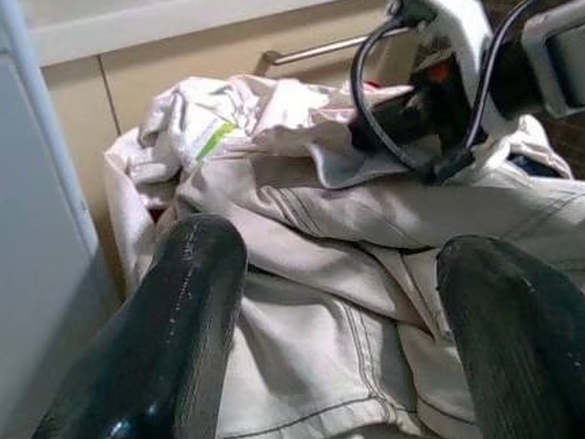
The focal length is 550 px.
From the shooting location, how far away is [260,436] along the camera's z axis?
0.250 meters

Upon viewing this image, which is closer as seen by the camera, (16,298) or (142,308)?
(142,308)

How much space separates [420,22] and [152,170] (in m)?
0.248

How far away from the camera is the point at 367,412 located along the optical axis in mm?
256

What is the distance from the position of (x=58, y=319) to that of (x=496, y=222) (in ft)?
0.875

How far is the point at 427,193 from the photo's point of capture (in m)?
0.317

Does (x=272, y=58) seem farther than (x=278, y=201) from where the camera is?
Yes

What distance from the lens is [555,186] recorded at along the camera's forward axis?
0.305 m

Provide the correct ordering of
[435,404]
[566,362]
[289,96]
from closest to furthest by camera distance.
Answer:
1. [566,362]
2. [435,404]
3. [289,96]

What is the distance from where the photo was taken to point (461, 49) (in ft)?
0.976

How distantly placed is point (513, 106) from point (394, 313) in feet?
0.433

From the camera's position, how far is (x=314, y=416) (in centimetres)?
25.3

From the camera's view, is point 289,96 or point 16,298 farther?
point 289,96

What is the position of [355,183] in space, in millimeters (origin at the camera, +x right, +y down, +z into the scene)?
(37, -21, 325)

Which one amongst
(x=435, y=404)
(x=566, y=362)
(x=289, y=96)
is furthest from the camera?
(x=289, y=96)

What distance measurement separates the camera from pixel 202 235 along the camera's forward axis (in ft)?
0.291

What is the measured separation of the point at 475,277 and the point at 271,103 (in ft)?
1.455

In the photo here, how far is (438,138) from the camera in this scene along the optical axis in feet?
1.050

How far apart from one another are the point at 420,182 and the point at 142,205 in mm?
195

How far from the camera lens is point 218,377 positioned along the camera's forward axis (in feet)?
0.267

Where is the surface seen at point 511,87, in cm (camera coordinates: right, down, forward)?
(11.9, -7.2, 29.9)

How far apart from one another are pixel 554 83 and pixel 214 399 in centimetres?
27.6

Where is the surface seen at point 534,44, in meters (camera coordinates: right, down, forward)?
(0.127, -0.092, 0.286)
